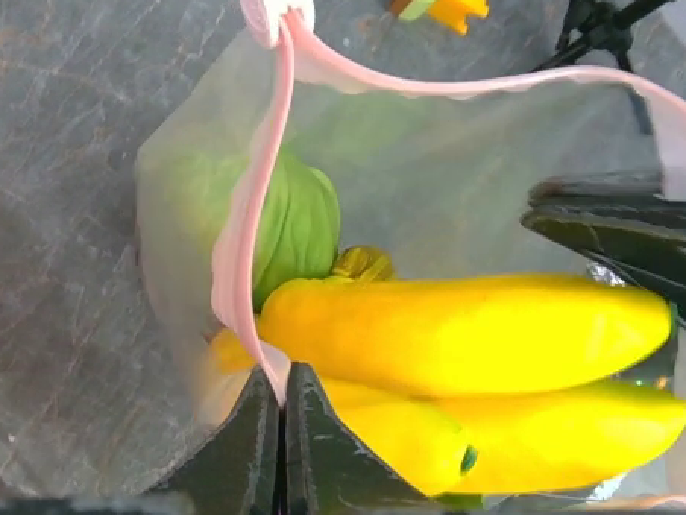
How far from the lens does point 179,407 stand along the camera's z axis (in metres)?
0.41

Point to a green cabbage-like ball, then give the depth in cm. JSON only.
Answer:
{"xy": [299, 222], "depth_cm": 23.9}

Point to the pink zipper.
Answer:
(258, 186)

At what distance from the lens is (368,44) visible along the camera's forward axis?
1.670ft

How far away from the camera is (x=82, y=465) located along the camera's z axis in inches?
15.14

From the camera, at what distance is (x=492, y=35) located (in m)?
0.56

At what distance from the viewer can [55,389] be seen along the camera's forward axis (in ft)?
1.26

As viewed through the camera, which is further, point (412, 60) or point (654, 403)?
point (412, 60)

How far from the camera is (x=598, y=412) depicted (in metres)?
0.18

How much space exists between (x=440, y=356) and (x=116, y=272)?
0.935 ft

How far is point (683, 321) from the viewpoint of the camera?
18.9 centimetres

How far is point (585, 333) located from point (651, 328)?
0.057ft

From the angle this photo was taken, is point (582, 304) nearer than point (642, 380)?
Yes

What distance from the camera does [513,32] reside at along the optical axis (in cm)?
56.4

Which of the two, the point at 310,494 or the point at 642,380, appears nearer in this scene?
the point at 310,494

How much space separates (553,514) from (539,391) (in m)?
0.16

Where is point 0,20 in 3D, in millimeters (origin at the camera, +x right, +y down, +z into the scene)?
(-219, -151, 409)

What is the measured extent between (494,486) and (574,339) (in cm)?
4.7

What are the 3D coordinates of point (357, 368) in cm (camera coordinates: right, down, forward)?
(0.4, 3.4, 19.8)
